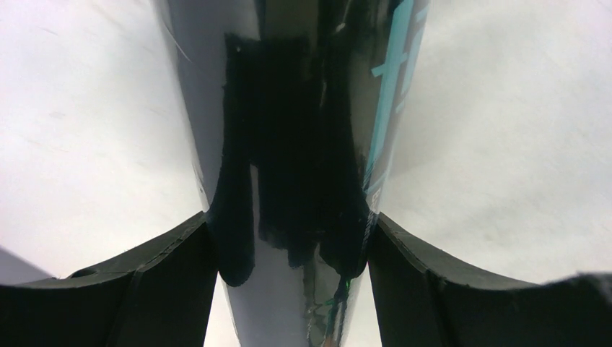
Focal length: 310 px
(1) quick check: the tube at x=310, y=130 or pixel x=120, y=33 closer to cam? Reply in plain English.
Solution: Checking the tube at x=310, y=130 against pixel x=120, y=33, the one with less depth is the tube at x=310, y=130.
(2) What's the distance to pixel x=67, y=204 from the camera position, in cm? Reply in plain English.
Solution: Along the camera's viewing axis, pixel x=67, y=204 is 18.9 cm out.
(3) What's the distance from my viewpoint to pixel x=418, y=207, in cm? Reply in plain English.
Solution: Seen from the camera, pixel x=418, y=207 lies at a depth of 16.9 cm.
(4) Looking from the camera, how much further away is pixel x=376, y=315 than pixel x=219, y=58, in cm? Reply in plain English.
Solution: How much farther pixel x=376, y=315 is than pixel x=219, y=58 from the camera: 2.8 cm.
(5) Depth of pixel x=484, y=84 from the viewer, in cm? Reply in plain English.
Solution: The camera is separated from pixel x=484, y=84 by 12.3 cm.
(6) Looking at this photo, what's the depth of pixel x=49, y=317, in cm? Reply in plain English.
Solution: From the look of it, pixel x=49, y=317 is 4.6 cm from the camera.
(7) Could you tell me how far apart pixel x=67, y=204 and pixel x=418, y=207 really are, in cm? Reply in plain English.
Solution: The real-world distance between pixel x=67, y=204 and pixel x=418, y=207 is approximately 20.8 cm.
